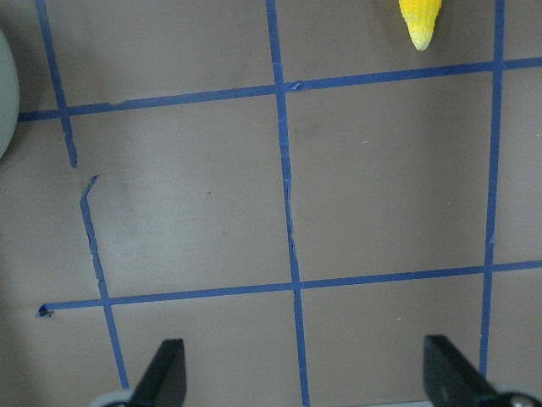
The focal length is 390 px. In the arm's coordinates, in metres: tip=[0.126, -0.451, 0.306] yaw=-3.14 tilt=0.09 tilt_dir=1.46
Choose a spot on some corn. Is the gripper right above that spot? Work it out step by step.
Corn: pixel (420, 25)
Spot straight below the gripper: (287, 200)
Error right in the picture ≈ 0.135 m
Error up in the picture ≈ 0.184 m
Picture right, in the arm's axes = (cos(yaw), sin(yaw)) = (cos(-3.14), sin(-3.14)) = (-1.000, -0.002)
Picture up, in the arm's axes = (-sin(yaw), cos(yaw)) = (0.002, -1.000)
Move = error right * picture right + error up * picture up = 0.135 * (-1.000, -0.002) + 0.184 * (0.002, -1.000) = (-0.135, -0.184) m
Goal = tip + move = (0.126, -0.451) + (-0.135, -0.184) = (-0.009, -0.635) m
Distance to move = sqrt((-0.135)^2 + (-0.184)^2) = 0.228 m
Lined up (within 0.02 m)? 0.228 >= 0.02, so no
